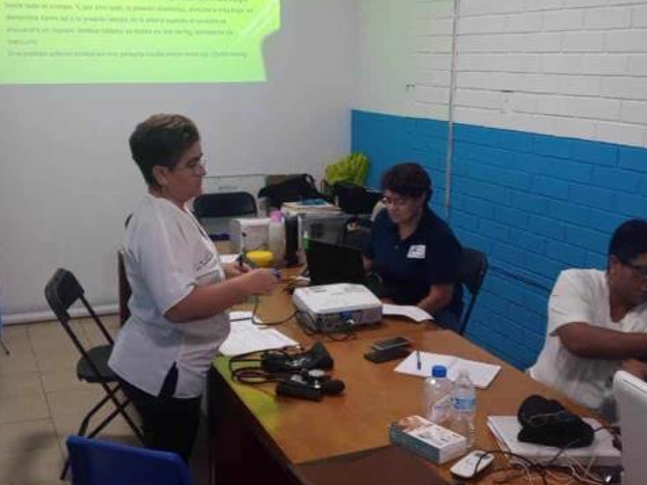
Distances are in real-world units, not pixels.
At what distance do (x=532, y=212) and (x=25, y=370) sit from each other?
2.88m

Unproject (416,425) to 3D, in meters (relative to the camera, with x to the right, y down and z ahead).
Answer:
(0.24, 0.47, 2.04)

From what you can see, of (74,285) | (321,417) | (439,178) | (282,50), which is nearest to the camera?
(321,417)

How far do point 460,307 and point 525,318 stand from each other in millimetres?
786

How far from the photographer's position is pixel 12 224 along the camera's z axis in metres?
5.22

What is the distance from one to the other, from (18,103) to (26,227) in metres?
0.77

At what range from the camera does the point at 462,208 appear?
4.63 m

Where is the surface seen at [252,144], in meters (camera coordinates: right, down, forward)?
(-0.50, -0.68, 5.74)

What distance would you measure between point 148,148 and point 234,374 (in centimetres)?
72

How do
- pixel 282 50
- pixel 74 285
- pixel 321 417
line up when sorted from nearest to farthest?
pixel 321 417 < pixel 74 285 < pixel 282 50

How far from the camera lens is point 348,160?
226 inches

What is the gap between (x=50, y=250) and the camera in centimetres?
533

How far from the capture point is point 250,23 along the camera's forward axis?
556cm

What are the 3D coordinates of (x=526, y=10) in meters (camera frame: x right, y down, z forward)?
(1.00, -1.14, 4.02)

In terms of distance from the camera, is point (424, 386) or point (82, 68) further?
point (82, 68)

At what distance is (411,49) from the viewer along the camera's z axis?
5.14 meters

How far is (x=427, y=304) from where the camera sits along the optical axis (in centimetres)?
327

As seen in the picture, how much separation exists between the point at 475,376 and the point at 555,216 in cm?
165

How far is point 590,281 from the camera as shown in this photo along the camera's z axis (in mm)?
2545

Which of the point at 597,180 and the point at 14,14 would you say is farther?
the point at 14,14

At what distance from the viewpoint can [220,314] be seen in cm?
249

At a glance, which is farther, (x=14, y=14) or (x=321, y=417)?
(x=14, y=14)

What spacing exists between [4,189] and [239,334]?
9.70 ft
